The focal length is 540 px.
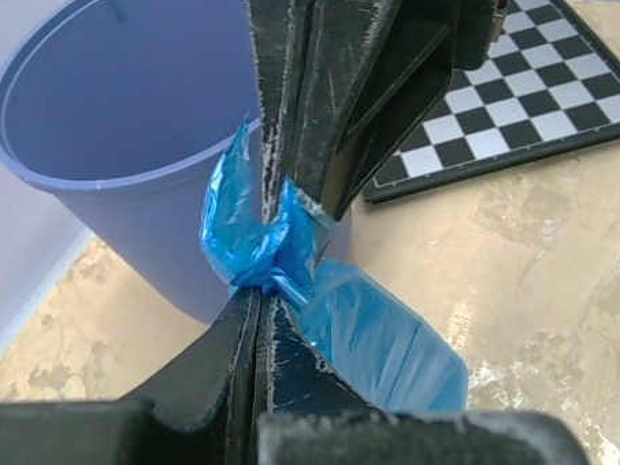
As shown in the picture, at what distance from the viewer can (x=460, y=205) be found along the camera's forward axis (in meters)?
0.559

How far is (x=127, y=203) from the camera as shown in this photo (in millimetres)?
298

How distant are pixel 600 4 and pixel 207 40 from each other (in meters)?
0.535

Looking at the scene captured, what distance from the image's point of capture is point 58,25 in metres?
0.405

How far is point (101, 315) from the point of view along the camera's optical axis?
1.876ft

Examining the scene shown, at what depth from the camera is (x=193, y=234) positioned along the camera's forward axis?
0.338m

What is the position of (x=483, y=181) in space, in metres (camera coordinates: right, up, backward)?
(0.184, 0.055, -0.570)

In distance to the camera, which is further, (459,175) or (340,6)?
(459,175)

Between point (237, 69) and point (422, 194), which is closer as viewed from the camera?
point (237, 69)

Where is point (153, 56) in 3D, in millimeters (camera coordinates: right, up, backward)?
(-139, 157, -463)

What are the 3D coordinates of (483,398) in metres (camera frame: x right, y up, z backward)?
(0.143, -0.137, -0.450)

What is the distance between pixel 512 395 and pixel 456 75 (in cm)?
37.3

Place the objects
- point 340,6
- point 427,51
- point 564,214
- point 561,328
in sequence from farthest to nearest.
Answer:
point 564,214 > point 561,328 > point 427,51 > point 340,6

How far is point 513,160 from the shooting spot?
0.555 m

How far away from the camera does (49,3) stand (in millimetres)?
550

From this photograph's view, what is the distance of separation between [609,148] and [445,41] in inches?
19.68

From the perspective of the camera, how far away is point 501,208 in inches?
21.53

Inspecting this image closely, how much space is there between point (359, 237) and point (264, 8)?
451mm

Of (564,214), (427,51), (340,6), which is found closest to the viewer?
(340,6)

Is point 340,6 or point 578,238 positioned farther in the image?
point 578,238

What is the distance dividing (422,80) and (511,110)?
480 mm

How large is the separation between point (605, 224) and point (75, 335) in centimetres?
54.7

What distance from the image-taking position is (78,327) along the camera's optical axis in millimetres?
569
